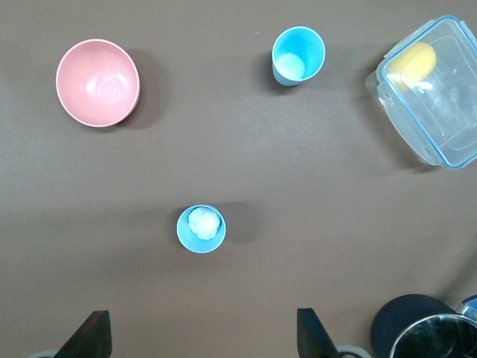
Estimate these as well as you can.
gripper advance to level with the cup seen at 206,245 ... 0.384 metres
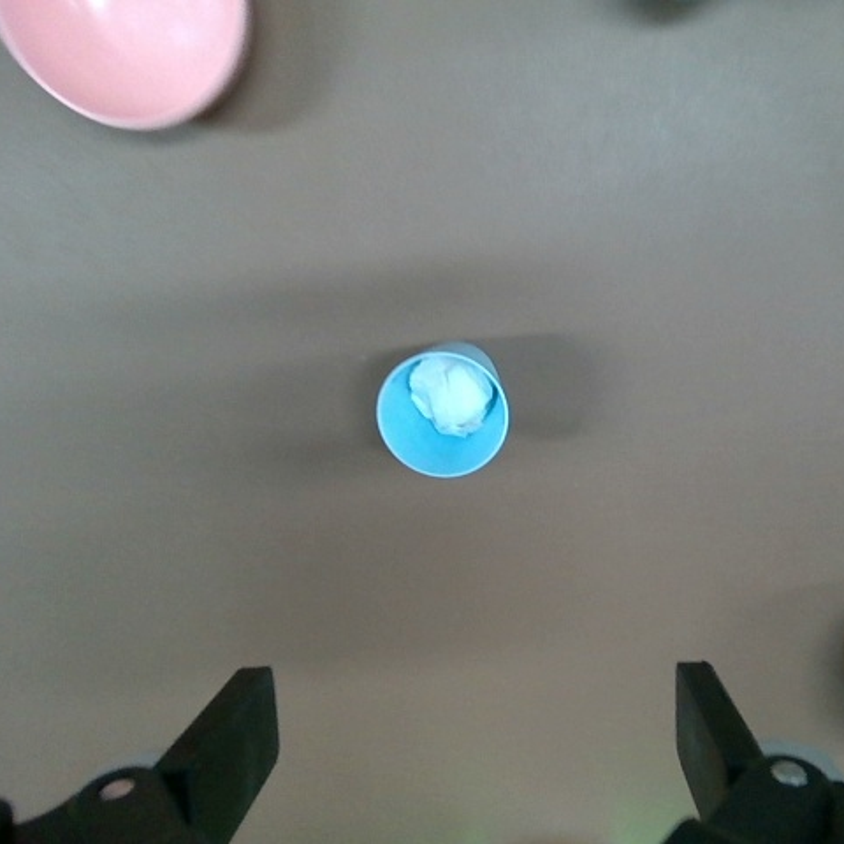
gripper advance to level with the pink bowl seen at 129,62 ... 0.267 metres
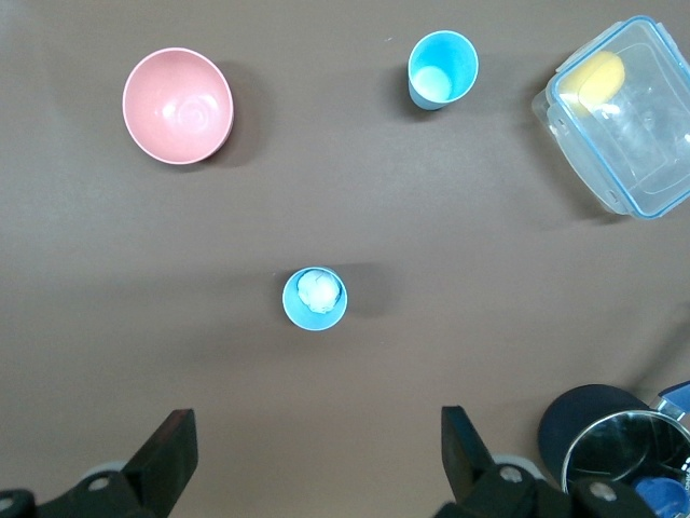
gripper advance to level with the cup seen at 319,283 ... 0.398 metres
